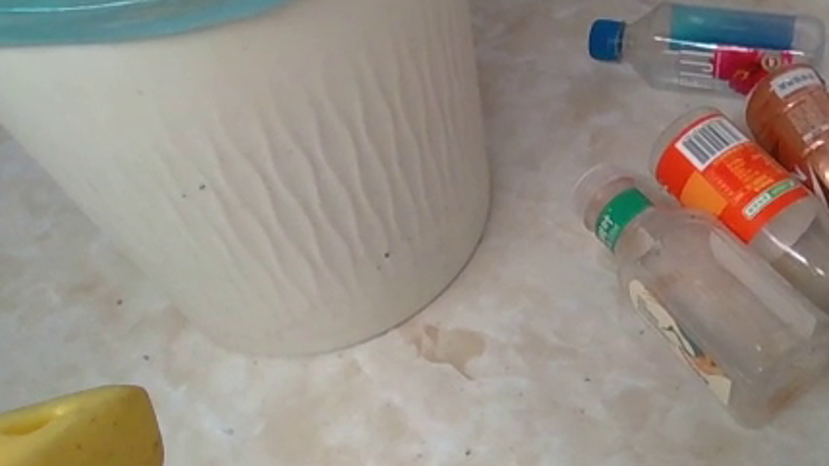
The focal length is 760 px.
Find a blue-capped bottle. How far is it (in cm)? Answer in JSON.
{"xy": [702, 49], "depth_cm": 52.7}
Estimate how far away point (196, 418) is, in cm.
41.7
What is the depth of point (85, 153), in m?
0.298
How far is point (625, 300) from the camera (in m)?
0.440
